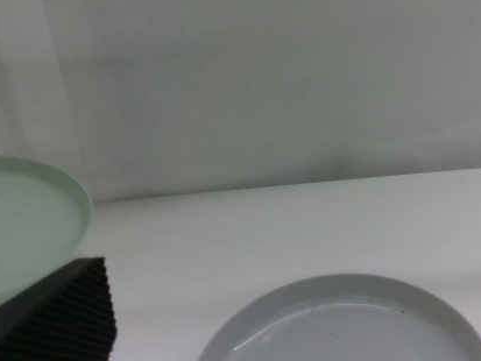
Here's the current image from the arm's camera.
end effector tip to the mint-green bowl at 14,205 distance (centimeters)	41.1
